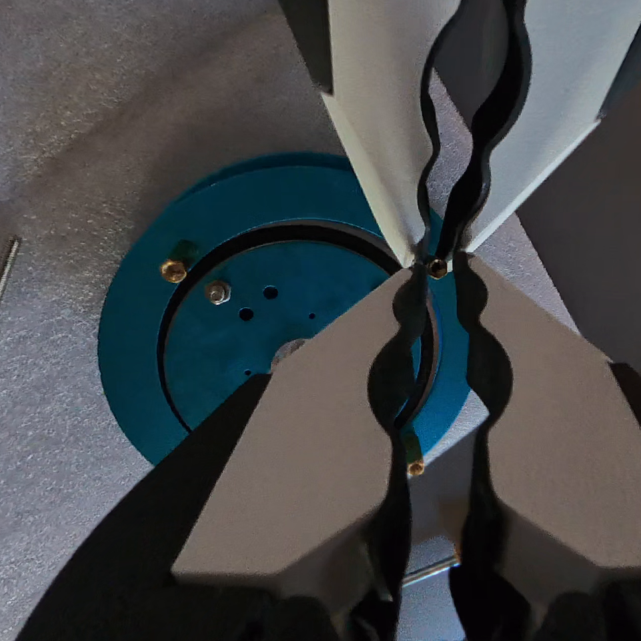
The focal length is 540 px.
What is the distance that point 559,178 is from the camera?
19.6 cm

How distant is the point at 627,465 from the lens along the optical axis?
69 mm

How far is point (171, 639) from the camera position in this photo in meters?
0.063

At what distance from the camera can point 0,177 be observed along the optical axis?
0.179m

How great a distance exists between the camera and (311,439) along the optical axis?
8.5 cm

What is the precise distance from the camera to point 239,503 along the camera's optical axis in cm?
7.7

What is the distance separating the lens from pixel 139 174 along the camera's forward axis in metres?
0.181

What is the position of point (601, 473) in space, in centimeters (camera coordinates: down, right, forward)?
(2.2, 4.0, 6.9)

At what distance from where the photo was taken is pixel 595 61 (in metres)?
0.101

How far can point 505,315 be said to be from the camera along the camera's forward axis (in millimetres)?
104
